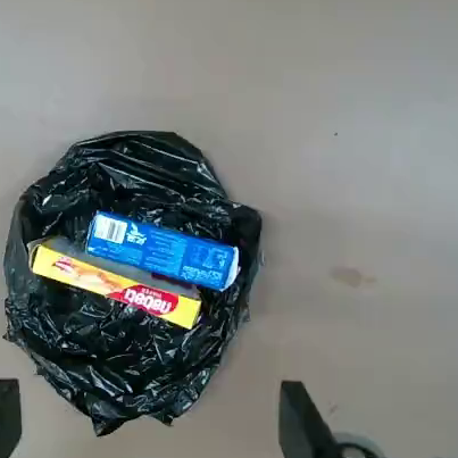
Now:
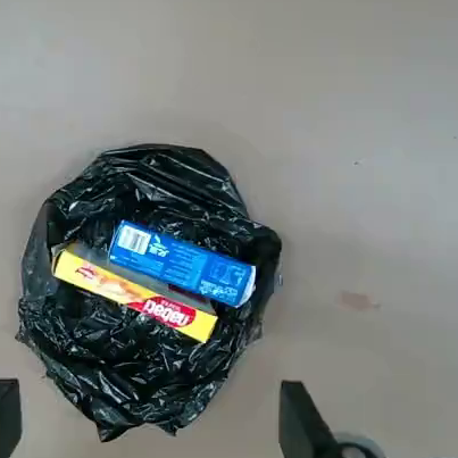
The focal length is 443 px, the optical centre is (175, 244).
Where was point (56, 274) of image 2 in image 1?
[34, 270]
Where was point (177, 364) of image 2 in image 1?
[170, 353]
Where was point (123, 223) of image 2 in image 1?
[98, 213]
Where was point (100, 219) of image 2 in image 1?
[78, 213]
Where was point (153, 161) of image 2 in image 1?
[126, 149]
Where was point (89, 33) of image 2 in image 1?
[50, 25]
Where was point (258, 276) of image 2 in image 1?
[242, 257]
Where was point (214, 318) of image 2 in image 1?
[197, 303]
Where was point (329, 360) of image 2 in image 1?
[325, 339]
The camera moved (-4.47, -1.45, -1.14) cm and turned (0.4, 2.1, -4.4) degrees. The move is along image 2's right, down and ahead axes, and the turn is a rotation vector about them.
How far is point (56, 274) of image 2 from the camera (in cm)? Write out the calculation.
Same point in image 1: (34, 270)
Lens distortion: small
Without the rotation = (34, 270) rotated by (-0.4, -2.1, 4.4) degrees = (14, 262)
Parallax in x = 14 - 56 = -42 px
Pixels from centre = 14 - 175 = -161 px
Depth = (focal length × move right - pixels from centre × move ahead) / parallax = (443 × (-4.47) - (-161) × (-1.14)) / (-42) = (-1980.21 - 183.54) / (-42) = -2163.75 / (-42) = 51.5 cm
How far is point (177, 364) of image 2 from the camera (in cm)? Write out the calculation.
Same point in image 1: (170, 353)
Lens distortion: small
Without the rotation = (170, 353) rotated by (-0.4, -2.1, 4.4) degrees = (145, 355)
Parallax in x = 145 - 177 = -32 px
Pixels from centre = 145 - 175 = -30 px
Depth = (focal length × move right - pixels from centre × move ahead) / parallax = (443 × (-4.47) - (-30) × (-1.14)) / (-32) = (-1980.21 - 34.2) / (-32) = -2014.41 / (-32) = 63.0 cm
